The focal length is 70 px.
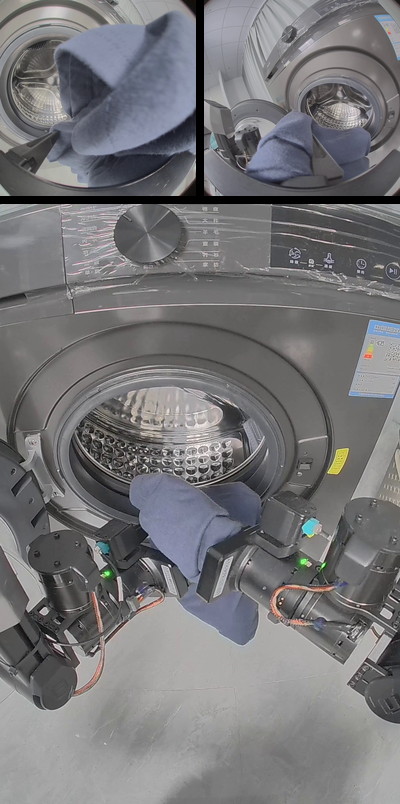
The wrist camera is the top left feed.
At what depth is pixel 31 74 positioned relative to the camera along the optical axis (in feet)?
0.788

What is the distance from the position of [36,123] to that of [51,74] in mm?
272

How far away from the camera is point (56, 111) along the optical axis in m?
0.408

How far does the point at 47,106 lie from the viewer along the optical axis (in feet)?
1.189

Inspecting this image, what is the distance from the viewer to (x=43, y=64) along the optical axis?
0.866ft

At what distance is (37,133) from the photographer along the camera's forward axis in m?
0.143

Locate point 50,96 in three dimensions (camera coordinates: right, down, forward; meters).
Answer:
(-0.305, -0.013, 0.361)

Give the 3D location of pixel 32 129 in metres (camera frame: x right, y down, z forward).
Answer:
(-0.204, 0.103, 0.137)

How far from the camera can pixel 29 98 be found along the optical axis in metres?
0.271

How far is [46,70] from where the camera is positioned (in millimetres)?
284

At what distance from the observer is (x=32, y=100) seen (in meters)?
0.285

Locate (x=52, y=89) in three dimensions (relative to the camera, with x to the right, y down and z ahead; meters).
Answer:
(-0.281, -0.051, 0.356)

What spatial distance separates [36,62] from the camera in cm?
23.4
